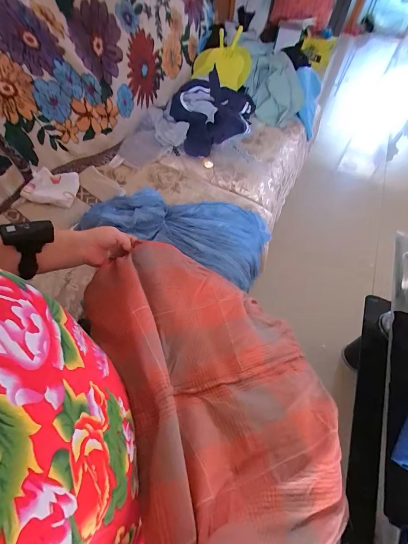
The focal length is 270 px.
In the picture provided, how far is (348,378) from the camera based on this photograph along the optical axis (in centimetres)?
105.6

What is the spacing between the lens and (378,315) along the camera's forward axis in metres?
0.836

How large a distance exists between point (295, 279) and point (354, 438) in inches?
61.37

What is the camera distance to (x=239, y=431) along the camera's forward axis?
14.54 inches

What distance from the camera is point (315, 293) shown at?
1974 millimetres

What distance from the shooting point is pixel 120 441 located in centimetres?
28.2

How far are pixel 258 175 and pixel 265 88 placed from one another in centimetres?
42.8

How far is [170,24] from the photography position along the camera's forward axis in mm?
988

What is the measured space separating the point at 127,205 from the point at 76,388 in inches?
21.40

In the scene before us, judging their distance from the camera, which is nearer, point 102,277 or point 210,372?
point 210,372

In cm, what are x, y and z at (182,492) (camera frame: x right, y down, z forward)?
(-2.2, 22.8, 27.8)

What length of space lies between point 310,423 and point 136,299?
1.062 feet

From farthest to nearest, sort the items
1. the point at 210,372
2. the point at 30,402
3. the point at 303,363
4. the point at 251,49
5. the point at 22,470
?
1. the point at 251,49
2. the point at 303,363
3. the point at 210,372
4. the point at 30,402
5. the point at 22,470

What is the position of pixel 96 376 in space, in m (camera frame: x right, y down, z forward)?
(-0.119, 0.115, 0.298)

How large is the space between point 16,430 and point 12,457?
0.054 ft

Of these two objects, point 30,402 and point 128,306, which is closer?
point 30,402

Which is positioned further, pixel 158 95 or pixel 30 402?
pixel 158 95

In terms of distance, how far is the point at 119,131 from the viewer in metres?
0.959

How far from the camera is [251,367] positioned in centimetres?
43.9

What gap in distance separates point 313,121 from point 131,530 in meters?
1.468

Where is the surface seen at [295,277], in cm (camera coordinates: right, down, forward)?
(73.6, 4.3, 216.4)

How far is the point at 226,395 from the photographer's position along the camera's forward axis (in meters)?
0.400

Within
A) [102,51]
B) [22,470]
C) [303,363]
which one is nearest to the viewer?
[22,470]
